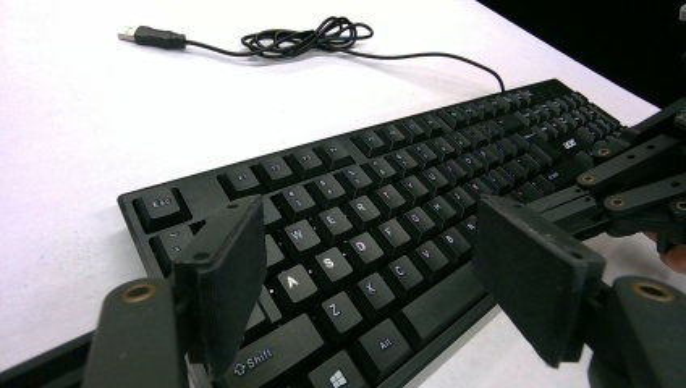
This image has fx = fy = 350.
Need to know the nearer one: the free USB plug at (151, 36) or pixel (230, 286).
pixel (230, 286)
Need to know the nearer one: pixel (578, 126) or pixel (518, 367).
pixel (518, 367)
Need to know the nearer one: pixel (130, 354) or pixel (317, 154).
pixel (130, 354)
